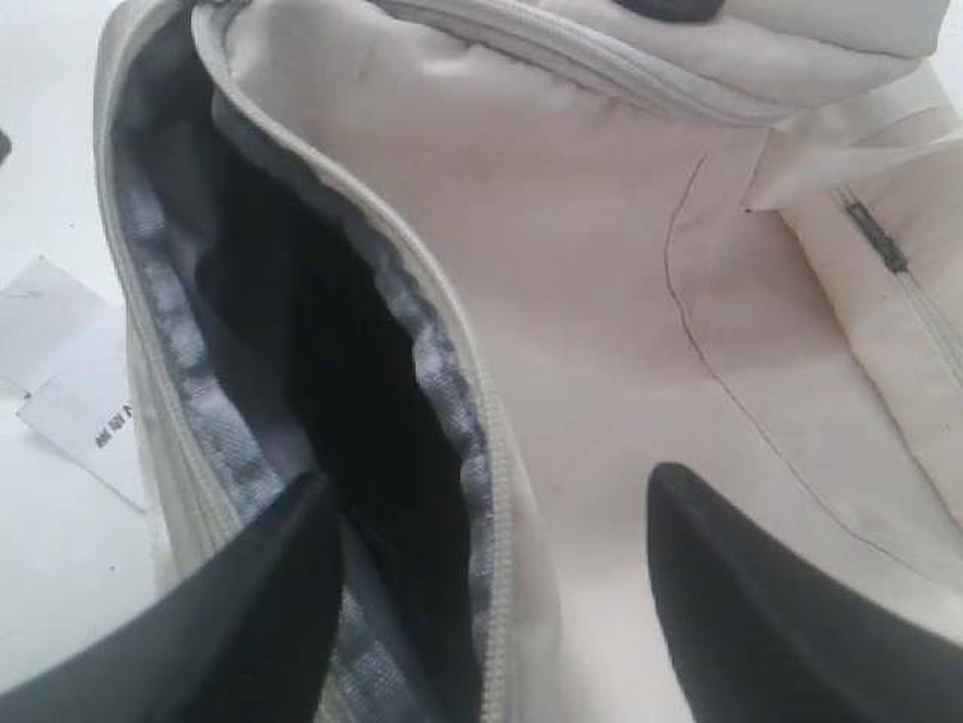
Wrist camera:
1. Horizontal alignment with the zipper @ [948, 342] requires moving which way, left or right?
Right.
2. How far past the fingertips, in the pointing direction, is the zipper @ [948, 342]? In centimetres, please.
19.9 centimetres.
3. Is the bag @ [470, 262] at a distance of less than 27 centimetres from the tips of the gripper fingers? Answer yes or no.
Yes.
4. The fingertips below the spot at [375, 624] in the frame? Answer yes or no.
No.
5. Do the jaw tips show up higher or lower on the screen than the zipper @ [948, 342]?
Lower.
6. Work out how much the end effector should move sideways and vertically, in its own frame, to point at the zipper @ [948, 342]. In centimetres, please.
Right 20.4 centimetres, down 4.4 centimetres.
